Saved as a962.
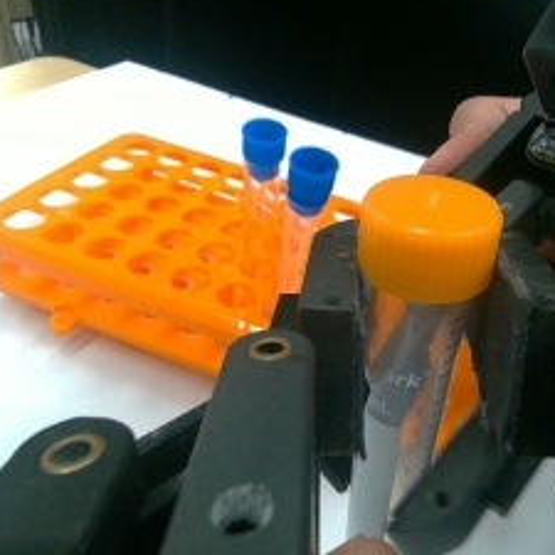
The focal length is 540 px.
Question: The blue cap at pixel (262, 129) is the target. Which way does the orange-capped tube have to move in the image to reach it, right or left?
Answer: left

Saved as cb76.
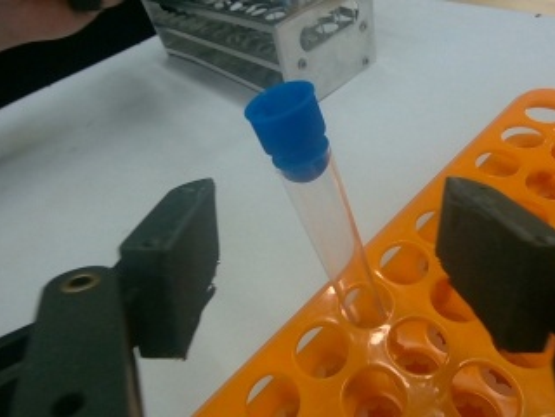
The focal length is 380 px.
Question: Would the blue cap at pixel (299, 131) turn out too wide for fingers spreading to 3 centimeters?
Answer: no

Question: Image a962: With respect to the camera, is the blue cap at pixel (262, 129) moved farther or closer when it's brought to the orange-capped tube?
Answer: closer

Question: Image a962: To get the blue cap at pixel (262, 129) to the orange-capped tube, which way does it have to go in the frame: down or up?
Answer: down

